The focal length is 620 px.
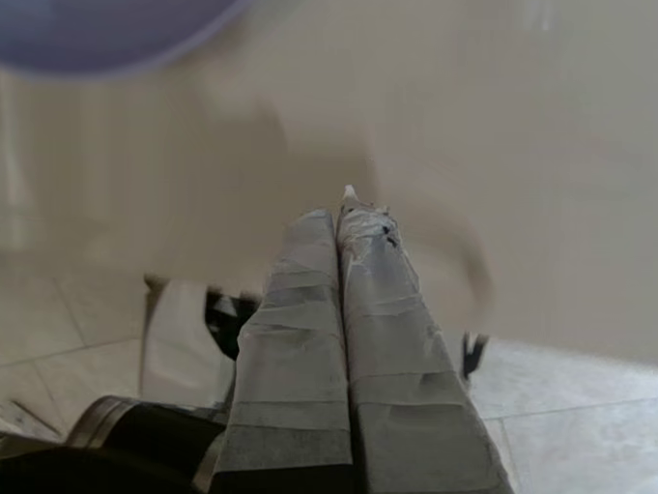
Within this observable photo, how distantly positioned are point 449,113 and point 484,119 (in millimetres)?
11

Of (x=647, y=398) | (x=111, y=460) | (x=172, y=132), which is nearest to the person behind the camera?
(x=172, y=132)

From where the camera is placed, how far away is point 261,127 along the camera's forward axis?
215mm

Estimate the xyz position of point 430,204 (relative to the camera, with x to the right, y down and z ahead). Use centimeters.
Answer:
(3.4, -1.4, 21.1)

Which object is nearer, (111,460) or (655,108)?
(655,108)

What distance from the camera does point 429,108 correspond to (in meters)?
0.200

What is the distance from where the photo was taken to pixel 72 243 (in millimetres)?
250

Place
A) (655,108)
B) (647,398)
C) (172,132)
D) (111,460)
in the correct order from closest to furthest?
(655,108) → (172,132) → (111,460) → (647,398)

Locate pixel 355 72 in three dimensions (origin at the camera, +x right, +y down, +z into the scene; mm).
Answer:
(8, -56, 201)

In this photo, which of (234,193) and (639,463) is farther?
(639,463)

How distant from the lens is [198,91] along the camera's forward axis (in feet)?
0.705

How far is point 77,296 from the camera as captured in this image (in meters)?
1.416

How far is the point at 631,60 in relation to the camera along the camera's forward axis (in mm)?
183

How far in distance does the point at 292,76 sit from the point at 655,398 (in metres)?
1.186

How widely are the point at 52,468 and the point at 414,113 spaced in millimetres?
415

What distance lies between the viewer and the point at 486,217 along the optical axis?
0.208 metres

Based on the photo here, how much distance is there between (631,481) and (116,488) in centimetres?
112.5

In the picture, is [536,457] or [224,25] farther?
[536,457]

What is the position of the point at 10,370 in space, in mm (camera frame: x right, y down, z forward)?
(-845, 328, 1585)

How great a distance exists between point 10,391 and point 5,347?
0.145 m

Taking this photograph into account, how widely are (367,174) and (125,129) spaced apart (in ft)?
0.300

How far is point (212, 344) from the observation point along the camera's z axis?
108.6 centimetres

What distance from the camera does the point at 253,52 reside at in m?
0.206
